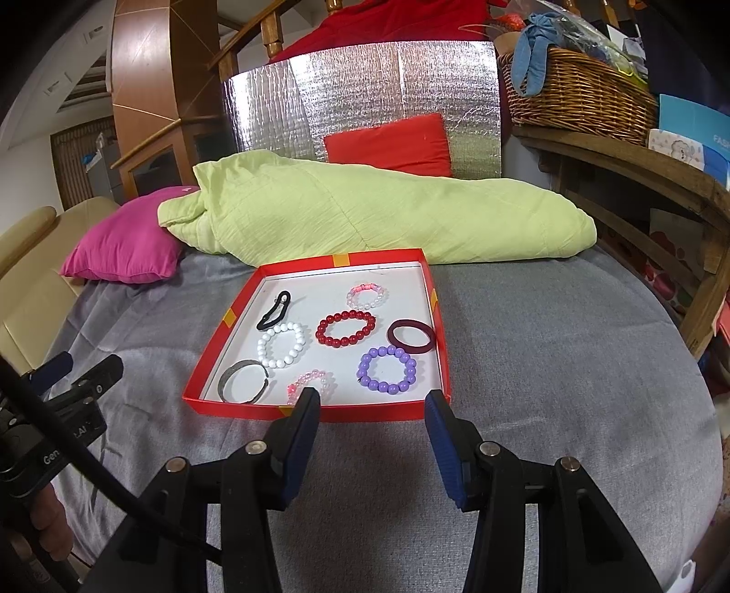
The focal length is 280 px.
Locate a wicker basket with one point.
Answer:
[580,96]

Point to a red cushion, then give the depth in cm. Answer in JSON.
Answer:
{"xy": [388, 142], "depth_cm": 77.5}

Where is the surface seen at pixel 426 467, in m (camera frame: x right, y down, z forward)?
(0.043, 0.111, 0.191)

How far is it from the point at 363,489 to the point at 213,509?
5.21 inches

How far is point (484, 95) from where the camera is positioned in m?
0.643

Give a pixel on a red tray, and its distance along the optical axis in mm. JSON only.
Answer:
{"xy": [351, 413], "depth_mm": 219}

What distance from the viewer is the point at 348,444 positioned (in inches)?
8.47

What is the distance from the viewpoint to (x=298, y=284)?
1.368ft

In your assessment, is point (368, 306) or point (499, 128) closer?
point (368, 306)

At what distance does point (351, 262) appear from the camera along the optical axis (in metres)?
0.423

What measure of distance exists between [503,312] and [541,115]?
56.2 centimetres

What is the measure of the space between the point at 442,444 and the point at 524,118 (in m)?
0.807

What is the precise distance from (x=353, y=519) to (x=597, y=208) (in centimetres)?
99.3

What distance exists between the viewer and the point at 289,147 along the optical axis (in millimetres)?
861

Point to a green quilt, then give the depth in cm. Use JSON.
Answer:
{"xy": [365, 219], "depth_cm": 42.3}

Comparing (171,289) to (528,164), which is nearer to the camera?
(171,289)

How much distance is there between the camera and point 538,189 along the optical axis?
15.34 inches

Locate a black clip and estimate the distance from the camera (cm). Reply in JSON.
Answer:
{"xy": [273, 310], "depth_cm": 36.4}

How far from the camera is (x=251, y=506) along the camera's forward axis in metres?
0.051

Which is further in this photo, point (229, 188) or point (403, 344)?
point (229, 188)

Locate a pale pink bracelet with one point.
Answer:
(312, 381)

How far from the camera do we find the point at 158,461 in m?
0.202

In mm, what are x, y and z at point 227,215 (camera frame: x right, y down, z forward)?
(-253, -189, 429)
